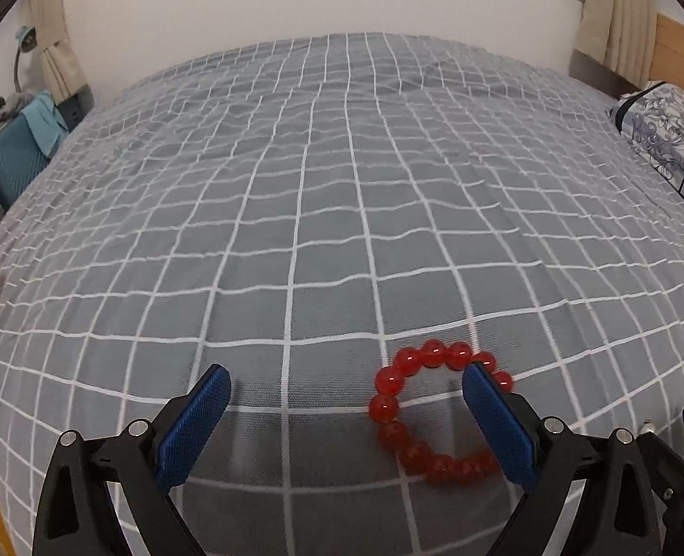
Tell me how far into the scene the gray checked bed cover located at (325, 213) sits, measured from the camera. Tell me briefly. Estimated at 21.5 cm.
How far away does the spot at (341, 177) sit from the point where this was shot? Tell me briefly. Close to 25.0 cm.
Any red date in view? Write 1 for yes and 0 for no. 0
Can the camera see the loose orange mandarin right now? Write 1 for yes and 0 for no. 0
